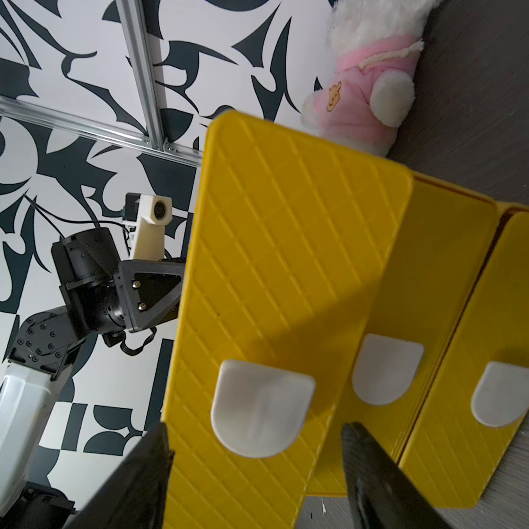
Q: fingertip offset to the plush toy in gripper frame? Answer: 4.2 inches right; 3.3 inches up; 13.1 inches forward.
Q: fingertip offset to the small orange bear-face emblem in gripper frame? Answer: 3.6 inches right; 4.3 inches up; 14.9 inches forward.
